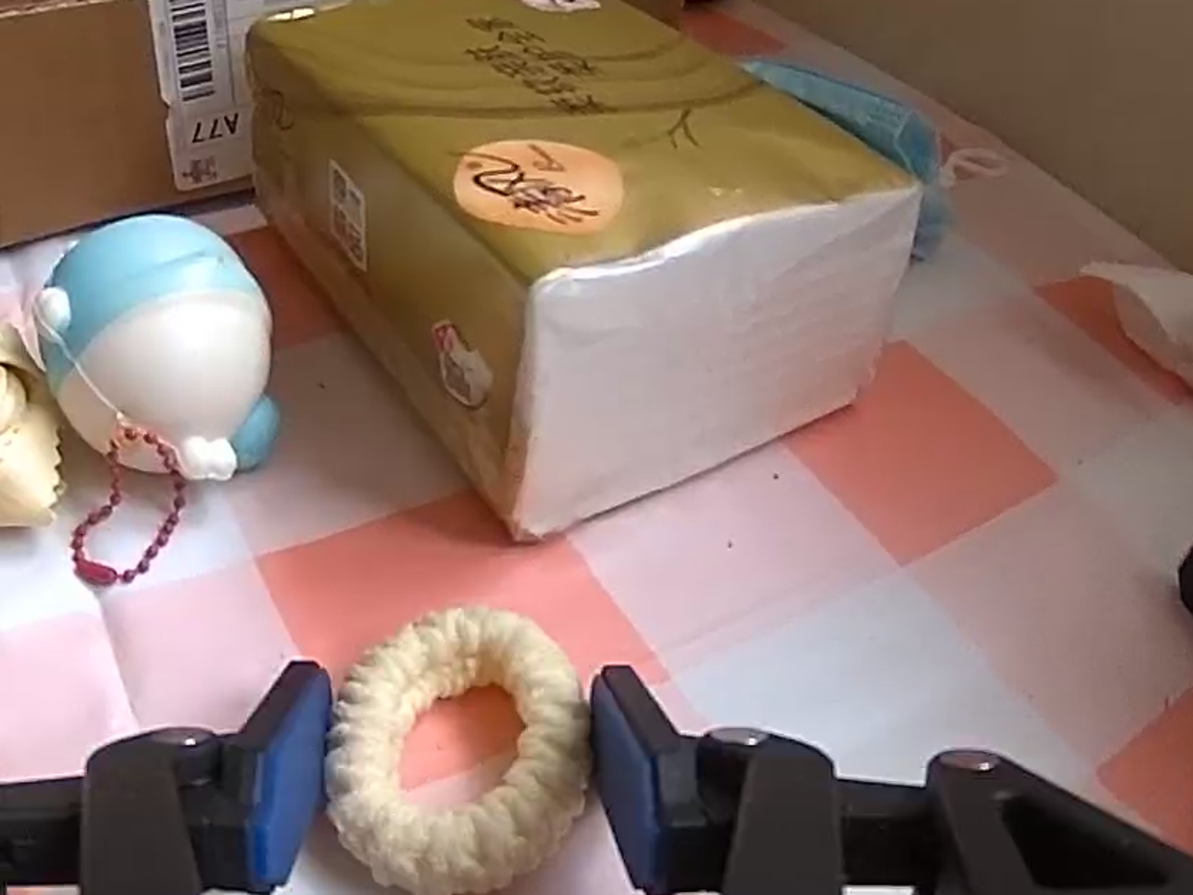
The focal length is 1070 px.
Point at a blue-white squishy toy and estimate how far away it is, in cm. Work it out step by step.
Location: (160, 350)
Edge pixels: (59, 404), (266, 301)
Span in pixels = √((266 - 59)² + (404 - 301)²) = 231 px
Physical span ≈ 4.4 cm
Distance = focal length · physical span / span in pixels = 1070 · 4.4 / 231 = 20.4 cm
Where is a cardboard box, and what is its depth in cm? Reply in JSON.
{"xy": [74, 107], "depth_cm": 24.8}
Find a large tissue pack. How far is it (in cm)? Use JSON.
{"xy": [561, 221], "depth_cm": 17.1}
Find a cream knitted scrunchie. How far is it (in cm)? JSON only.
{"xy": [457, 752], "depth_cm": 15.7}
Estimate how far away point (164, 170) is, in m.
0.27
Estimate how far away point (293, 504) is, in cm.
20.5
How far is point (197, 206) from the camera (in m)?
0.29
